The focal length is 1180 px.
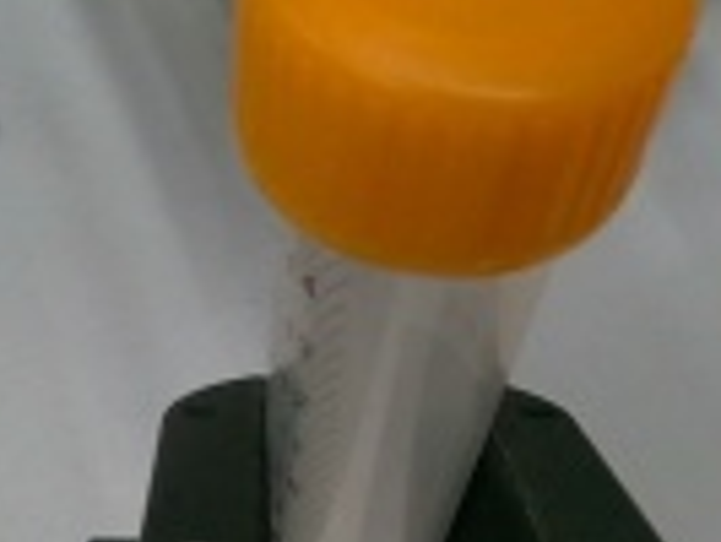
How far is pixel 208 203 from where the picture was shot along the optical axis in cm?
24.5

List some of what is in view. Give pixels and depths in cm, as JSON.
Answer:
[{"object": "cap", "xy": [463, 35], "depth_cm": 4.3}, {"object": "tube", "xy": [365, 523], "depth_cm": 8.0}]

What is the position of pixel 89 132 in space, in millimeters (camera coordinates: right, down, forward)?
(-59, -30, 255)

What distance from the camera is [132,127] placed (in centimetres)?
25.6

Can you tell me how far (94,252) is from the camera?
0.785 feet

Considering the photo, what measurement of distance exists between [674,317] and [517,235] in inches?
7.45

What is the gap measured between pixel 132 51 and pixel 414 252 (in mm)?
231

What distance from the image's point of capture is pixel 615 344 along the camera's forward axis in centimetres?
22.6

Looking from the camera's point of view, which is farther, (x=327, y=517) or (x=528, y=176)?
(x=327, y=517)

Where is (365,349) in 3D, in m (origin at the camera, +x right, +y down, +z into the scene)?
(0.000, 0.004, 0.063)

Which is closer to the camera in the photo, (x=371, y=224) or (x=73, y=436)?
(x=371, y=224)

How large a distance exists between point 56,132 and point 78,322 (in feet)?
0.160

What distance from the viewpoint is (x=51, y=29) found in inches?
10.71

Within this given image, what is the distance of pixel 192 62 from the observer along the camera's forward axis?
266 millimetres

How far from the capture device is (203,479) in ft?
0.263

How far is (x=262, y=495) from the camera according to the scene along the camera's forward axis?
81 millimetres

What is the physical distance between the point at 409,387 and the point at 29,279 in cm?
18.5
